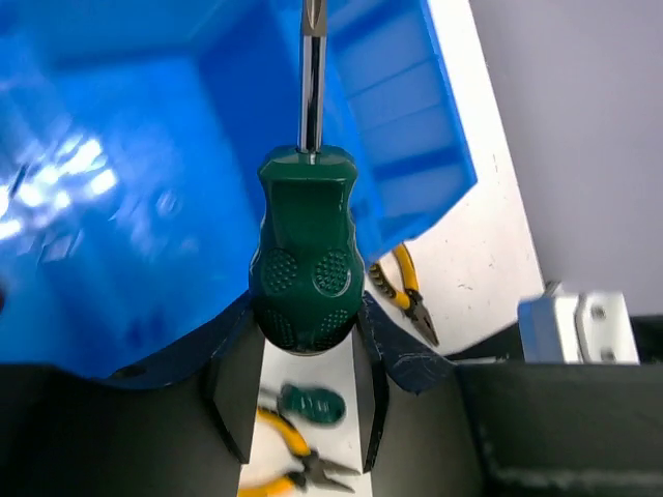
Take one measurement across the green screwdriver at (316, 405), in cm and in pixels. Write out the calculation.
True span ≈ 6.3 cm
Edges: (276, 400), (345, 409)
Span in pixels = √((345 − 276)² + (409 − 400)²) = 70 px
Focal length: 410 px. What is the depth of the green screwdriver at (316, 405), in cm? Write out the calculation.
Depth = focal length × true span / span in pixels = 410 × 6.3 / 70 = 36.9 cm
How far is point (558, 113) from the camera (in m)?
0.628
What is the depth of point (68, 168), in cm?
25.7
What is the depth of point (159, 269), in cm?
29.0
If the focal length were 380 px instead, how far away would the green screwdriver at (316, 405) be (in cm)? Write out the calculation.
Depth = focal length × true span / span in pixels = 380 × 6.3 / 70 = 34.2 cm
